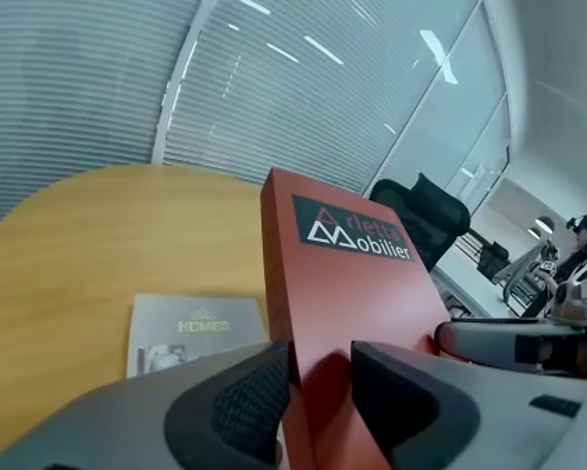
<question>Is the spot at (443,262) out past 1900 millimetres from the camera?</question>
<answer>no</answer>
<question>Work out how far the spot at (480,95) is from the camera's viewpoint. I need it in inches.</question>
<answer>44.4 inches</answer>
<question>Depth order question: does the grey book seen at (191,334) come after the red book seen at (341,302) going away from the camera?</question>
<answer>yes</answer>
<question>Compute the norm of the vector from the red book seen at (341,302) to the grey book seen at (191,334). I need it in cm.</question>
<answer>21.7 centimetres</answer>
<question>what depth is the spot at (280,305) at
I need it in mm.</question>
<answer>115 millimetres</answer>
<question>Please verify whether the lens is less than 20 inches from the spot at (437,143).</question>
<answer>no</answer>
